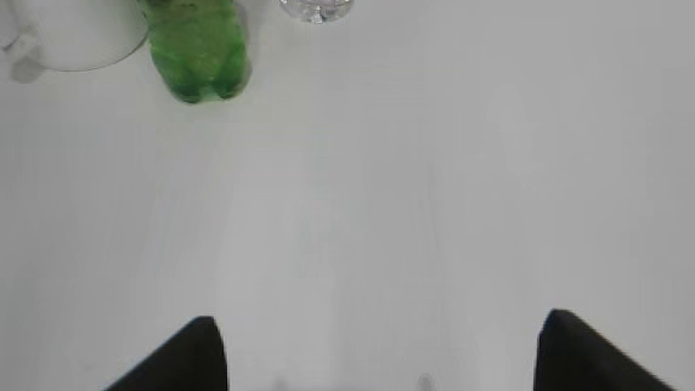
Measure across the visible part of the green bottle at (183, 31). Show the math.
Physical size ~ 5.1 cm
Opposite edges: (150, 39), (237, 19)
Size in the image = sqrt((237 - 150)**2 + (39 - 19)**2) = 89 px
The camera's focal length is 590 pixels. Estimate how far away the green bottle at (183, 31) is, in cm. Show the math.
Distance from the camera = focal length * physical size / size in the image = 590 * 5.1 / 89 = 33.8 cm
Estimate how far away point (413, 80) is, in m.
0.407
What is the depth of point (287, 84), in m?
0.402
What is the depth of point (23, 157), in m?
0.360
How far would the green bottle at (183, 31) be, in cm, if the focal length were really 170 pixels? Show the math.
Distance from the camera = focal length * physical size / size in the image = 170 * 5.1 / 89 = 9.7 cm
